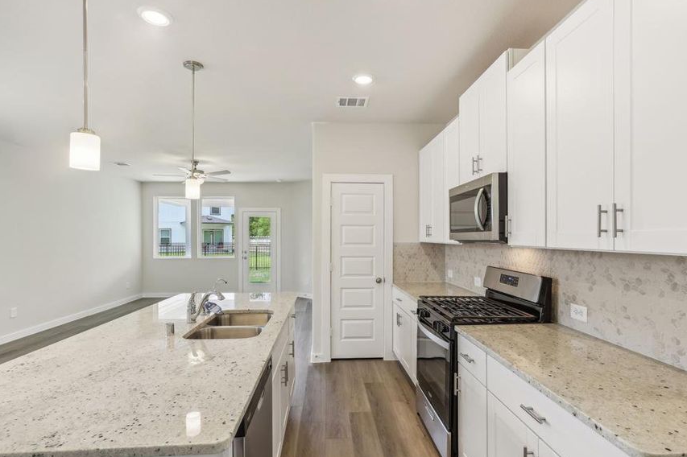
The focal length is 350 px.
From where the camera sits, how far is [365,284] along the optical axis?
3978mm

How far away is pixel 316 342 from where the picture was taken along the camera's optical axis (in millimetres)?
3936

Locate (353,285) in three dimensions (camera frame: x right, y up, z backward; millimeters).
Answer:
(113, -655, -3972)

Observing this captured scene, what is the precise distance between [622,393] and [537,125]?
1256mm

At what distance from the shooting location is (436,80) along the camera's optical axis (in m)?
2.93

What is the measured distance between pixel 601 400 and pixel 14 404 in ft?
6.28

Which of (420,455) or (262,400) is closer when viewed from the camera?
(262,400)

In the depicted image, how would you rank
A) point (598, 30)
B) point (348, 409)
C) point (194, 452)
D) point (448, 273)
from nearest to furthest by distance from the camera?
1. point (194, 452)
2. point (598, 30)
3. point (348, 409)
4. point (448, 273)

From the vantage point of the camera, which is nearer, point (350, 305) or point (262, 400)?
point (262, 400)

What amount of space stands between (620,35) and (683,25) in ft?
0.78

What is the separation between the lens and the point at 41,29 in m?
2.18

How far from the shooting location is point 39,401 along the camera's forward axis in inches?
45.4

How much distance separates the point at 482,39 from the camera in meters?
2.33

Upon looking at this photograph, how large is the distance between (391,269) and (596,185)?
2712mm

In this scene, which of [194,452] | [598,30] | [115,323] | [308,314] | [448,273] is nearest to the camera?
[194,452]

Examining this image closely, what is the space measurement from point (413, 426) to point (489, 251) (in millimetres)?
1548

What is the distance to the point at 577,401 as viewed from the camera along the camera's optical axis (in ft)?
3.65

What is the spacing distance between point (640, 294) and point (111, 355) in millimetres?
2397

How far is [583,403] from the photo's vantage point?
1095 millimetres

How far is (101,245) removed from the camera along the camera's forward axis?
6631mm

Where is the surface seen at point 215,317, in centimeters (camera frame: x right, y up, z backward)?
(-89, -62, -240)

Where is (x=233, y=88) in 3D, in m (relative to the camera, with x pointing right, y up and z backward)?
(-0.96, 1.23, -3.08)

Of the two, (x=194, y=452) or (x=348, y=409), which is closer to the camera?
(x=194, y=452)
